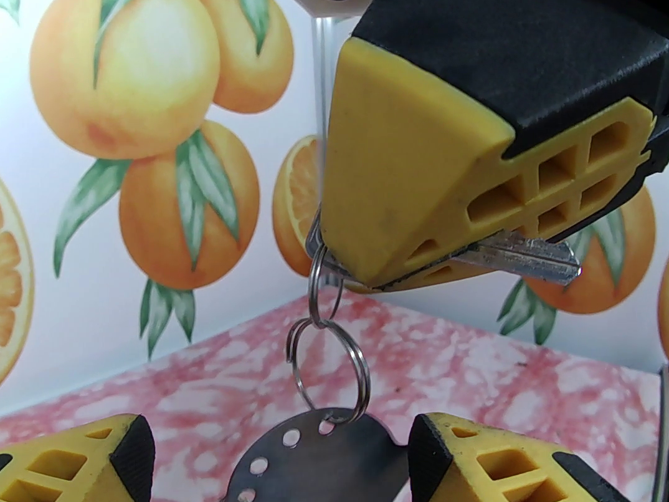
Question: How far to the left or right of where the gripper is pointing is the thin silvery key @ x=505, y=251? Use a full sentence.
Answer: The arm's lateral step to align the jaws with the thin silvery key @ x=505, y=251 is 4.4 cm to the right.

